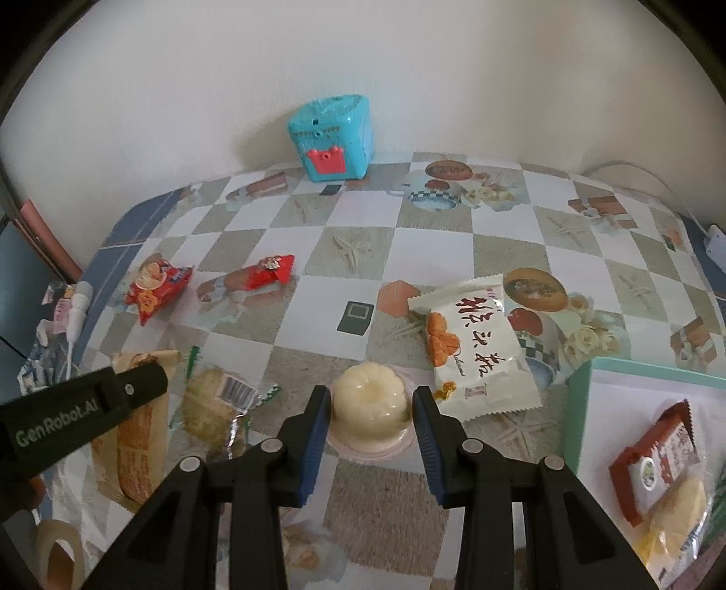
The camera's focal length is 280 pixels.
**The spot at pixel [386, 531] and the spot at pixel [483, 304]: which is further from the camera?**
the spot at pixel [483, 304]

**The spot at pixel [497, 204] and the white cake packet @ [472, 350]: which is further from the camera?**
the spot at pixel [497, 204]

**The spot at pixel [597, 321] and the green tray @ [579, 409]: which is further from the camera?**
the spot at pixel [597, 321]

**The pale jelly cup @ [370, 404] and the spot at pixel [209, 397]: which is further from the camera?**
the spot at pixel [209, 397]

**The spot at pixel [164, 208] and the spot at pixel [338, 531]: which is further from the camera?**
the spot at pixel [164, 208]

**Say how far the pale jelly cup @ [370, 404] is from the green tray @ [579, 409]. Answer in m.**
0.117 metres

